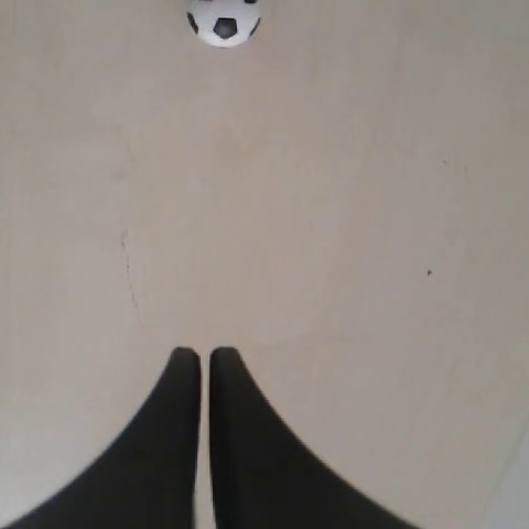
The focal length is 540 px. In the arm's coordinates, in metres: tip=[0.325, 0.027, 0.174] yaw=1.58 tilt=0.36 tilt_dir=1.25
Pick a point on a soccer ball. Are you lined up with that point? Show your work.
Soccer ball: at (224, 22)
Going straight down, the gripper lands at: (88, 149)
Gap right in the image ≈ 0.057 m
Gap up in the image ≈ 0.060 m
Image right, in the arm's axes = (cos(yaw), sin(yaw)) = (cos(1.58), sin(1.58)) = (-0.009, 1.000)
Image up, in the arm's axes = (-sin(yaw), cos(yaw)) = (-1.000, -0.009)
Move = gap right * image right + gap up * image up = 0.057 * (-0.009, 1.000) + 0.060 * (-1.000, -0.009) = (-0.061, 0.056) m
Goal = tip + move = (0.325, 0.027) + (-0.061, 0.056) = (0.264, 0.083) m
Distance to move = sqrt((-0.061)^2 + 0.056^2) = 0.083 m
Lined up (within 0.02 m)? 0.083 >= 0.02, so no
